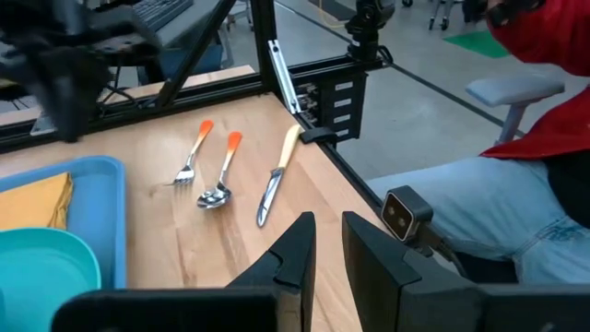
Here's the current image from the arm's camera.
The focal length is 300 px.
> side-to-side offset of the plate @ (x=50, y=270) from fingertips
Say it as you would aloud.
eleven inches to the left
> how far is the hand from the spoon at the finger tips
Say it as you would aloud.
twelve inches
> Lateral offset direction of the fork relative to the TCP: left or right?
left
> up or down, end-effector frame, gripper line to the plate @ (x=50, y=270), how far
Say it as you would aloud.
six inches down
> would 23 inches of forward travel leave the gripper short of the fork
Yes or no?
no
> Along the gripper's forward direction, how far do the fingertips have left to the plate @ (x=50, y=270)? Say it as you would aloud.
six inches
